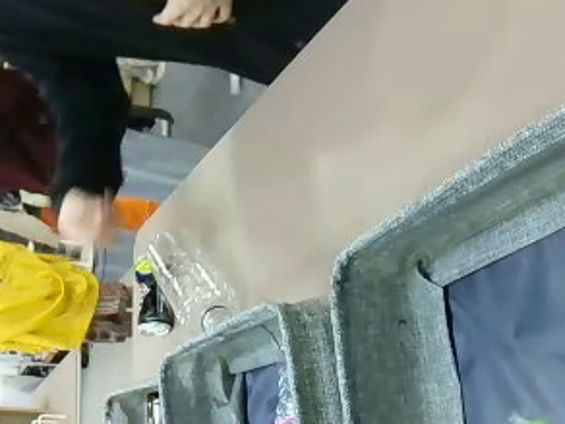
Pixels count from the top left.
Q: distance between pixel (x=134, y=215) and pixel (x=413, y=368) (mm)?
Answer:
2221 mm.
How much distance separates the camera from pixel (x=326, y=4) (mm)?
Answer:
890 mm.
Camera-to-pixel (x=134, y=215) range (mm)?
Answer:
2660 mm.
